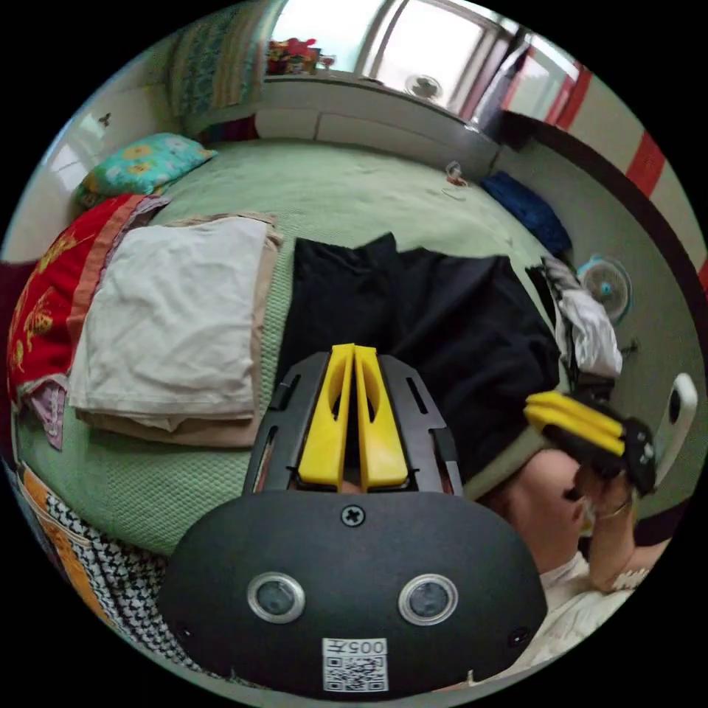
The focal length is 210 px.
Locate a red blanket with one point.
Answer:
[44,310]

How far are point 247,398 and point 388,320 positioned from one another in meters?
0.210

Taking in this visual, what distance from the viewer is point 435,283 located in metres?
0.357

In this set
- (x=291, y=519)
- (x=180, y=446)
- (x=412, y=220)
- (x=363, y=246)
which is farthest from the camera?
(x=412, y=220)

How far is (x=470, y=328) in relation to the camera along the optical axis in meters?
0.332

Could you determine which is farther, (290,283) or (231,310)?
(290,283)

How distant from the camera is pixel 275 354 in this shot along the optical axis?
0.804 feet

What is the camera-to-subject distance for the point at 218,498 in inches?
6.70

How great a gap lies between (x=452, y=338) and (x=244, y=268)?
330 millimetres

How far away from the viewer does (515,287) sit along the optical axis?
1.386 ft

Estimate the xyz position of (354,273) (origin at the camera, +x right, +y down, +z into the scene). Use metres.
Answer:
(-0.004, -0.138, 0.316)

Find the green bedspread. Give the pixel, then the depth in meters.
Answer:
[332, 184], 0.479 meters

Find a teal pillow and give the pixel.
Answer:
(147, 162)

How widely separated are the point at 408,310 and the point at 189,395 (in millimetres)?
315

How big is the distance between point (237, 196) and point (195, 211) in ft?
0.391

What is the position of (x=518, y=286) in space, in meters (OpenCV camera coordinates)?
(0.421, -0.192, 0.426)

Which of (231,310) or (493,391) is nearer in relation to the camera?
(231,310)

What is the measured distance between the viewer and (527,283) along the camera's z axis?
1.582 ft

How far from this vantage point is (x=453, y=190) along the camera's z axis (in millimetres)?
786

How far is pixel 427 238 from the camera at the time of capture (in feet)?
1.415

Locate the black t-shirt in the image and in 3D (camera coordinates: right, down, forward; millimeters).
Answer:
(442, 317), at (143, -71, 324)
